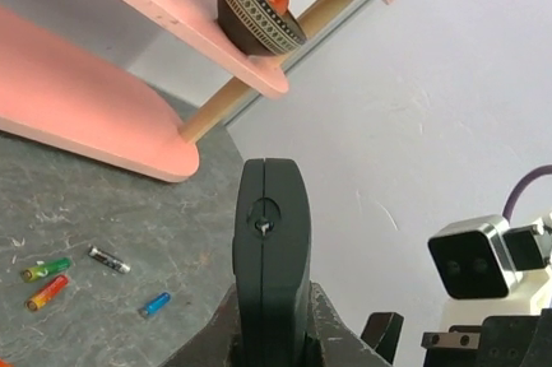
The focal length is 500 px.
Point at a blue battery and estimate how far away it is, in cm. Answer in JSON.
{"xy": [161, 298], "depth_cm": 50.0}
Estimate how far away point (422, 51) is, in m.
0.833
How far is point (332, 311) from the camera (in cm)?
12.1
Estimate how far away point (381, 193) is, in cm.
84.3
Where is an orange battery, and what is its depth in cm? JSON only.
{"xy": [51, 289], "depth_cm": 39.6}
